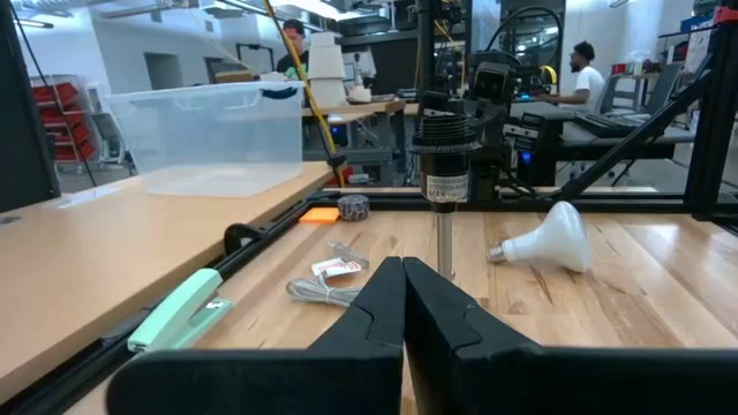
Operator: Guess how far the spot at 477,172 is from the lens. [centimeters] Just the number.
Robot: 72.4
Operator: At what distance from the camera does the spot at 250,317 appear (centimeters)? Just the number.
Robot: 44.1
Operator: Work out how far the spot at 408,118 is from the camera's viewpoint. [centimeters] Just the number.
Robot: 289.6
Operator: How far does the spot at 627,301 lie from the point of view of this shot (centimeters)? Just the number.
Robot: 41.7
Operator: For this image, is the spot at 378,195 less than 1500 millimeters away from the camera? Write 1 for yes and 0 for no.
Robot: 1
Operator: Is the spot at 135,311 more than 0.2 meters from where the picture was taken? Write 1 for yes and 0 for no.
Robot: 1
